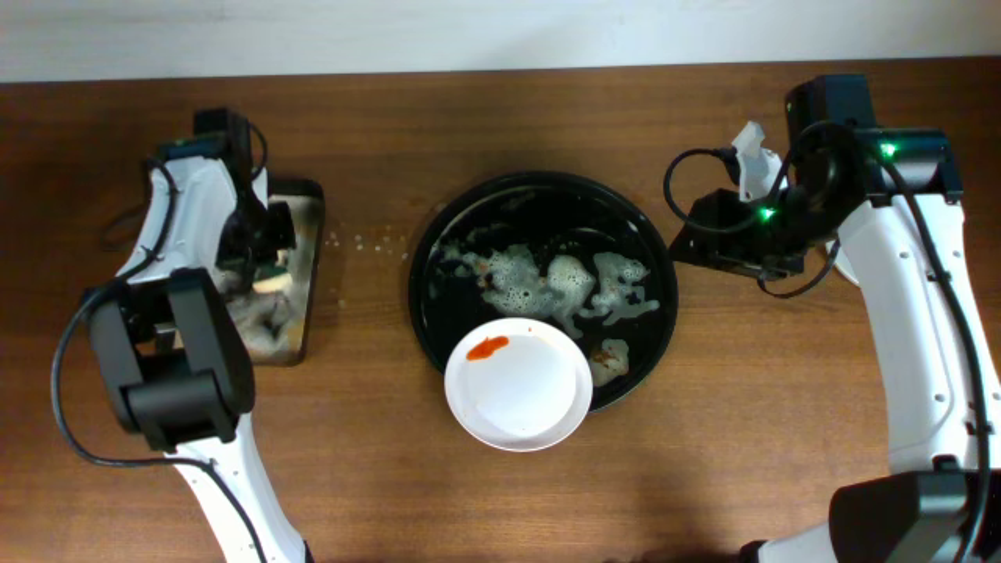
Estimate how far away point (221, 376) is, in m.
0.540
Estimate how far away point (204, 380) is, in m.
0.543
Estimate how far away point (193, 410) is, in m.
0.547
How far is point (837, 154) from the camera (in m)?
0.501
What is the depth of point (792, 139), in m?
0.602
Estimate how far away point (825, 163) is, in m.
0.504
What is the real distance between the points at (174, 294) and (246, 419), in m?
0.137
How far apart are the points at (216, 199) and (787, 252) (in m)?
0.513
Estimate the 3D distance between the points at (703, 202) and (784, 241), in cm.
8.7
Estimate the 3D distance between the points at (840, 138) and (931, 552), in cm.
27.6
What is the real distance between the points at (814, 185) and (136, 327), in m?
0.529
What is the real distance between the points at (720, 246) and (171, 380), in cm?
46.6
